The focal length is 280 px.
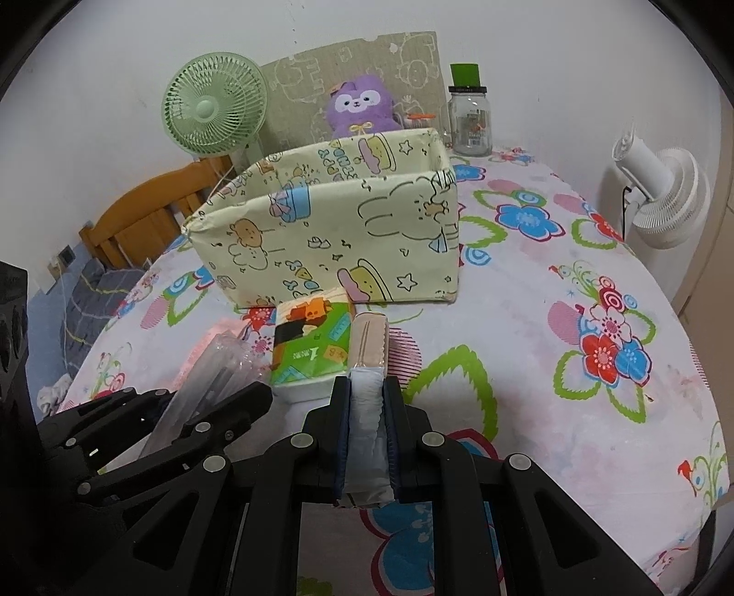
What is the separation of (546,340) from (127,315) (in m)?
0.487

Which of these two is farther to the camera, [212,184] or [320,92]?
[212,184]

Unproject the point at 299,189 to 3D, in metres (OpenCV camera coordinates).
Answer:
(-0.038, -0.073, 0.150)

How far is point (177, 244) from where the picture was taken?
43.5cm

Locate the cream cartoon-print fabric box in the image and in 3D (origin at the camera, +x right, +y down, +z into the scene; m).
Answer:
(330, 239), at (-0.021, -0.047, 0.173)

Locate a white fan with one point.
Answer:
[661, 197]

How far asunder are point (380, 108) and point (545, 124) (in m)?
0.404

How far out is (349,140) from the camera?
0.252 m

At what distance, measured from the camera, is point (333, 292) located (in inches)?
7.66

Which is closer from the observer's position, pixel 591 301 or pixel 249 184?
pixel 591 301

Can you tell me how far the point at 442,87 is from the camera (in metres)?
0.453

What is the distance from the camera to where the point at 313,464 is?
0.235ft

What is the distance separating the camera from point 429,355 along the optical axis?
17.4cm

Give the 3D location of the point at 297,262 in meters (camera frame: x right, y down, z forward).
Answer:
(-0.048, -0.036, 0.192)

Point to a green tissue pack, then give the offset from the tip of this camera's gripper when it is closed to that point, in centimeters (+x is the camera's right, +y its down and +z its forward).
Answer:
(312, 339), offset (-3.3, -2.1, 3.9)

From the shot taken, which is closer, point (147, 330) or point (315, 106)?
point (147, 330)

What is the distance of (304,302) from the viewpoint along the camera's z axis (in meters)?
0.196

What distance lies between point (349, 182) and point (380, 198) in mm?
19

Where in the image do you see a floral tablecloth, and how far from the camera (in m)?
(574, 284), 0.187 m

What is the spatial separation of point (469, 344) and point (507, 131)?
612 millimetres

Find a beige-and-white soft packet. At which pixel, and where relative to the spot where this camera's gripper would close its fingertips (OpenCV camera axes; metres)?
[368,349], offset (0.001, -0.021, -0.003)

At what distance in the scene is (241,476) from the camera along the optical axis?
0.212 ft
